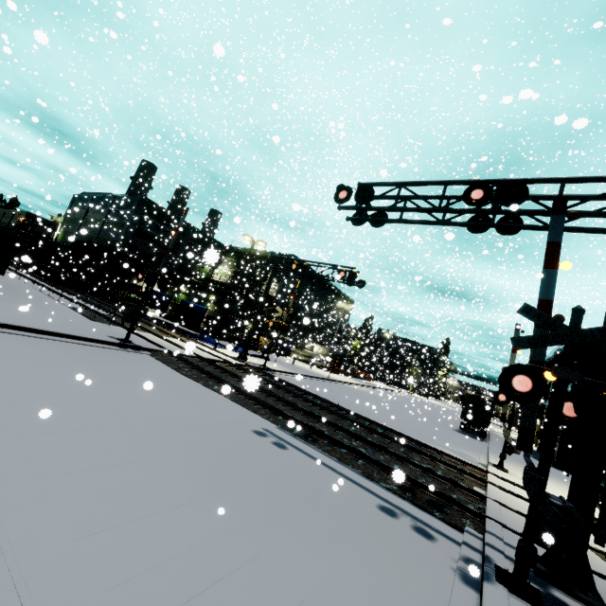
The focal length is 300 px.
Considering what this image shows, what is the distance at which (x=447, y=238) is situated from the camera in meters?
4.24

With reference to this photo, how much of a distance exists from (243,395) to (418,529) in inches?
319

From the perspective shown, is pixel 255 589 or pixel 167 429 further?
pixel 167 429

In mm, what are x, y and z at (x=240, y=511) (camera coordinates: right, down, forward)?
(-1078, 3575, 5188)

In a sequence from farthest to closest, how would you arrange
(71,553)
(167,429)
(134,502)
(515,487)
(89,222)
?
(89,222)
(515,487)
(167,429)
(134,502)
(71,553)

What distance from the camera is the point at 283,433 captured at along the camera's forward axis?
1022cm

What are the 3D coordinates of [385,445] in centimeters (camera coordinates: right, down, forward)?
(359, 617, 1312)

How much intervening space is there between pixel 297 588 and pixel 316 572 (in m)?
0.51

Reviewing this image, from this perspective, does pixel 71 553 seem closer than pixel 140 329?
Yes

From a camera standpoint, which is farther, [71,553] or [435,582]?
[435,582]

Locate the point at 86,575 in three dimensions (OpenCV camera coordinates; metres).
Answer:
(-2.31, 2.90, 3.23)

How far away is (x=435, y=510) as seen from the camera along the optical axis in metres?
7.91

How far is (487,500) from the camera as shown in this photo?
9438 millimetres

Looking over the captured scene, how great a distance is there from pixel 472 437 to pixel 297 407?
68.0 ft

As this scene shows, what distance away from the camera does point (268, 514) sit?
5.38 meters

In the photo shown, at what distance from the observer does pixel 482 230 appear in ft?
30.8

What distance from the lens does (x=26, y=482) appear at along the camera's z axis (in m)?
4.24

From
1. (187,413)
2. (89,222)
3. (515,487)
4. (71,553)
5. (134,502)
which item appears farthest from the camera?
(89,222)

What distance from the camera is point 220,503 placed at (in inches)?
206

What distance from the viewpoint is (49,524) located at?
3.69 m

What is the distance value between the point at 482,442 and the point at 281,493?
85.3 feet

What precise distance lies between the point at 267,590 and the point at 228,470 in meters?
2.92

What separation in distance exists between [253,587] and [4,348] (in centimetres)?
1029
